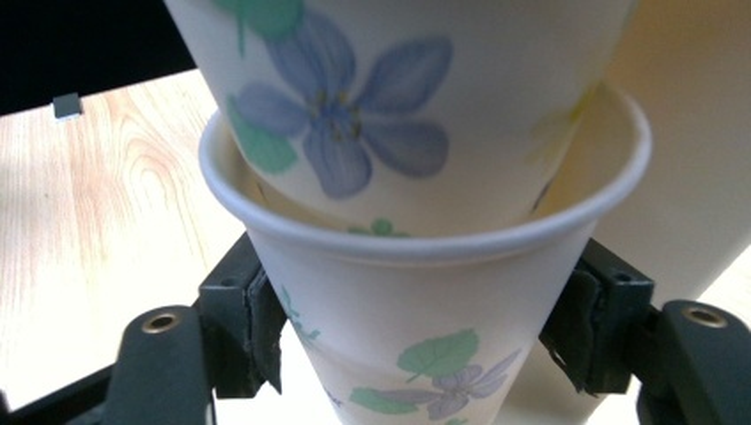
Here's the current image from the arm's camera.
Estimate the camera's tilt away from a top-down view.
47°.
